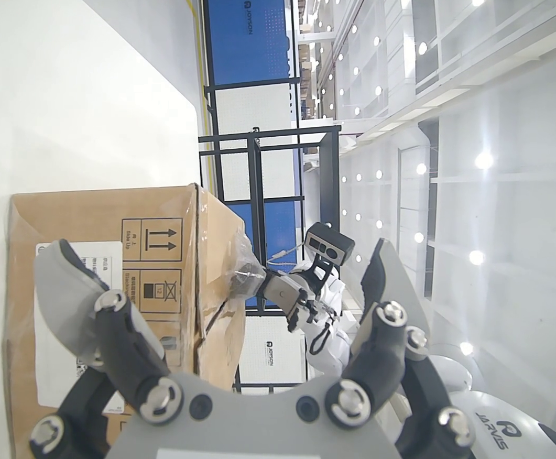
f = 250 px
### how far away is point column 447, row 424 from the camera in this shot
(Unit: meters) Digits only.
0.07

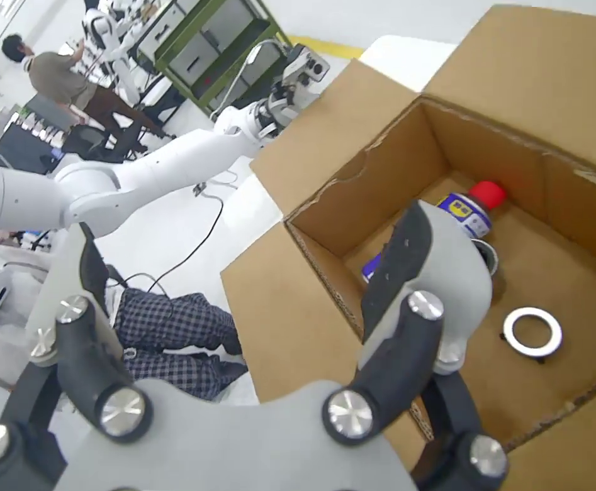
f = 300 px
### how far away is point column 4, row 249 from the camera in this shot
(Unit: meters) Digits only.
0.72

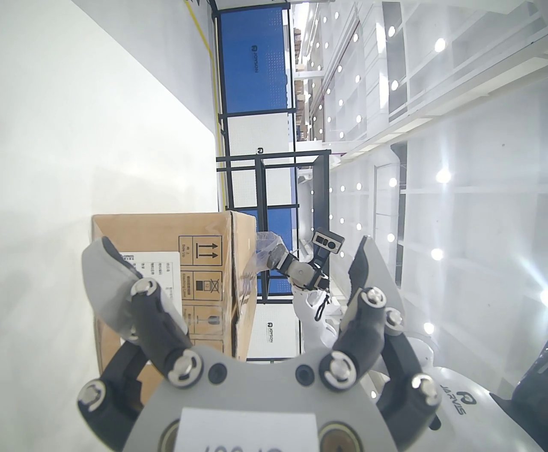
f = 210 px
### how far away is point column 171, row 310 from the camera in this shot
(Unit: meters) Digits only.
0.08

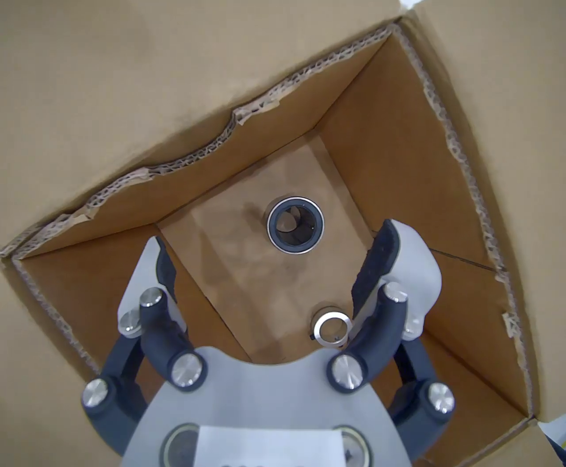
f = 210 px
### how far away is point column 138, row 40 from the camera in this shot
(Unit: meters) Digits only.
0.08

